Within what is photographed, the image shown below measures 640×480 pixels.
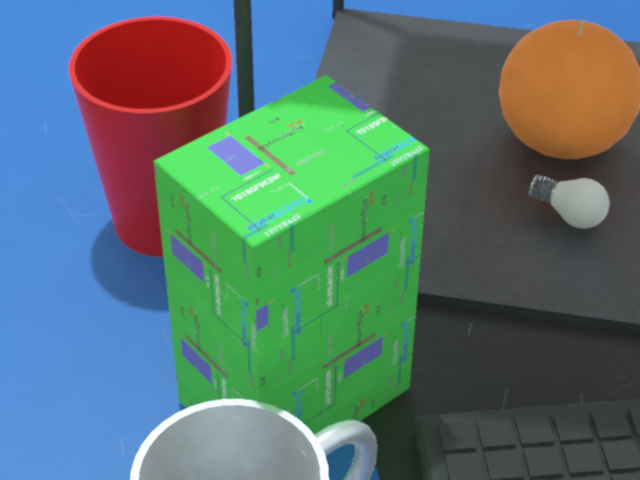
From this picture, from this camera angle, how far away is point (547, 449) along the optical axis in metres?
0.63

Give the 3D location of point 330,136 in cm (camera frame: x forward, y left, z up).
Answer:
(57.3, -0.5, 4.5)

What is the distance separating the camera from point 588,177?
789 mm

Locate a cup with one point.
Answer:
(141,137)

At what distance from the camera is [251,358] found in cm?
57.4

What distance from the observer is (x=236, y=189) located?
54.7cm

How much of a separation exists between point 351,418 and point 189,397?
81 mm

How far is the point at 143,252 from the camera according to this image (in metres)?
0.75

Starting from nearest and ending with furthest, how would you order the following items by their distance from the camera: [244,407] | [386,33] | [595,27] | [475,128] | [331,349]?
[244,407]
[331,349]
[595,27]
[475,128]
[386,33]

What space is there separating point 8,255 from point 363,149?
27.1cm

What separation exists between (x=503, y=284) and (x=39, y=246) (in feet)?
0.86

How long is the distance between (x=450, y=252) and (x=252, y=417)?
0.22 metres

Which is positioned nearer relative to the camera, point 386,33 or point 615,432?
point 615,432

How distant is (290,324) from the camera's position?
0.57m

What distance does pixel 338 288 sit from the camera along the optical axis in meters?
0.58

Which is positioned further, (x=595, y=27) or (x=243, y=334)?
(x=595, y=27)

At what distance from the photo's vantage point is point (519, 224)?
2.490ft

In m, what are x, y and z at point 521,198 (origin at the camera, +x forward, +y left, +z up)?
(0.775, -0.118, 0.024)
